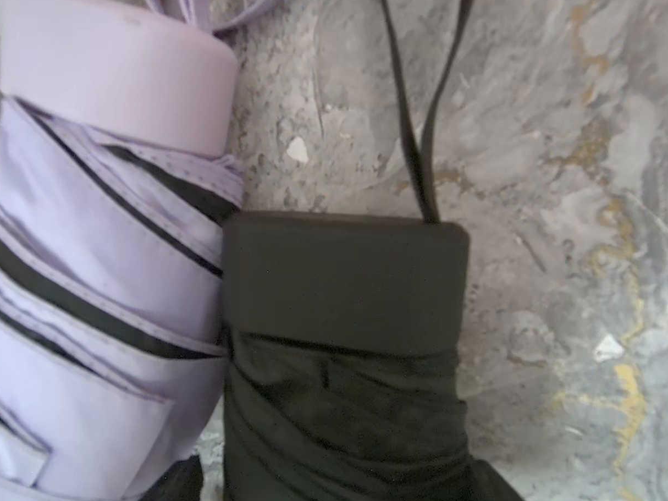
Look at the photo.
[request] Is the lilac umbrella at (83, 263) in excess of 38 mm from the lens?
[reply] yes
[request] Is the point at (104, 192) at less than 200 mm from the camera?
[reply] yes
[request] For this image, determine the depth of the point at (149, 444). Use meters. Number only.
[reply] 0.092
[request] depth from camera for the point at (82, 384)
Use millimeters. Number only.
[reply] 85
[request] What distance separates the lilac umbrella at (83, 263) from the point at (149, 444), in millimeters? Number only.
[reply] 45
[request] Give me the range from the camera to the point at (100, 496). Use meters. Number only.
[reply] 0.094
